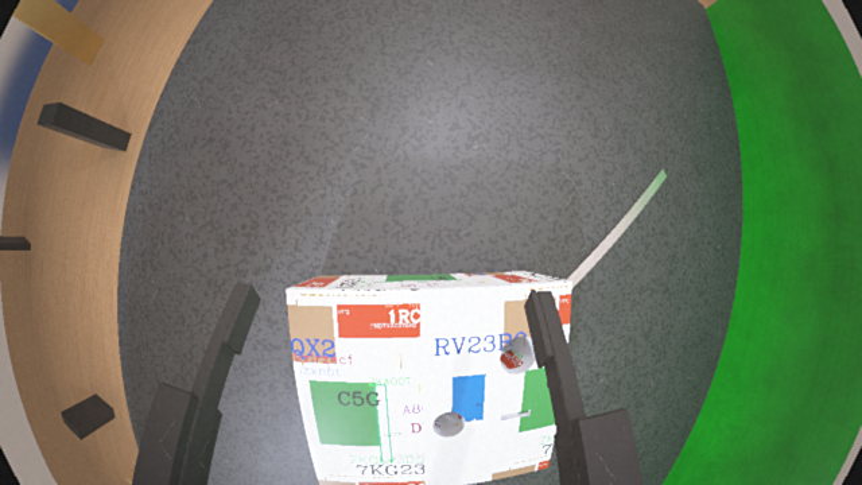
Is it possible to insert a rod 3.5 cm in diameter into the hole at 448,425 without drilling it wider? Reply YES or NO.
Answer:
NO
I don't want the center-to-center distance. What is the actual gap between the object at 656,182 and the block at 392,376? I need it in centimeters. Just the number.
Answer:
3.1
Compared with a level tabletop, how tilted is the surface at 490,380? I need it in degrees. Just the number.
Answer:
0
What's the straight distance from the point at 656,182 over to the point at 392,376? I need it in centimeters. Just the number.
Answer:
33.9
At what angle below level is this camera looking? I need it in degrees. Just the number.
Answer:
84
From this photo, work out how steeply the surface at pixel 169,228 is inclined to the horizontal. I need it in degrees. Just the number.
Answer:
0
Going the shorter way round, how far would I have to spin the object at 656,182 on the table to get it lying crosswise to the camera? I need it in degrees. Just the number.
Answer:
39
